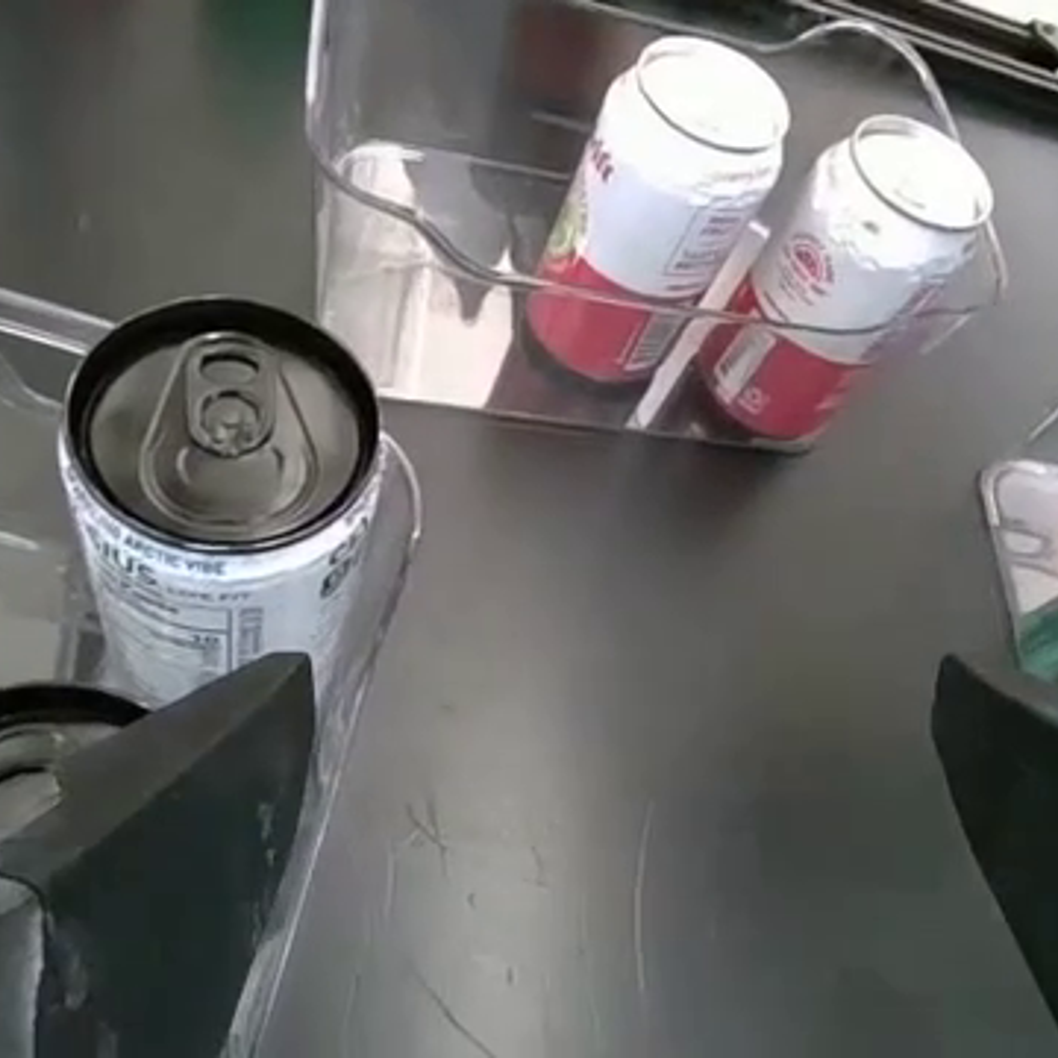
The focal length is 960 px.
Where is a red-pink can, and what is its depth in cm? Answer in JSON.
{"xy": [868, 248], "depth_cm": 32.3}
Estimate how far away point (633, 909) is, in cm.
30.5
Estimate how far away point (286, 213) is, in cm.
40.7
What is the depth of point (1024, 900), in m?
0.09
